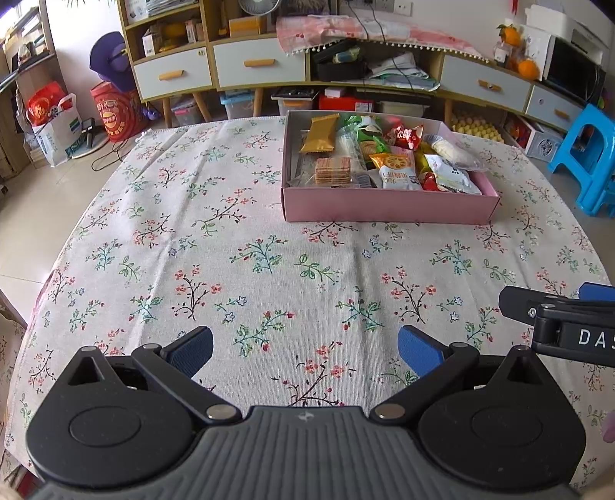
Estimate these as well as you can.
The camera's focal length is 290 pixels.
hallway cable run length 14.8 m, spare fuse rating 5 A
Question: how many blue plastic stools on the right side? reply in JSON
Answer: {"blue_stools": 1}

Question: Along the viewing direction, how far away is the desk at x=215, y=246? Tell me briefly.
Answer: About 28.1 centimetres.

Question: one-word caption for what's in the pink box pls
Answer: Snacks

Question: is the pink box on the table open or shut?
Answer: It's open at the top, with the packets inside showing.

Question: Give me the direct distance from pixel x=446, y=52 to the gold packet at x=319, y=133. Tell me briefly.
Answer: roughly 94.9 centimetres

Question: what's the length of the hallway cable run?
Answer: 14.8 m

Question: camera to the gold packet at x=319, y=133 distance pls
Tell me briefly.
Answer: Its depth is about 33.1 centimetres.

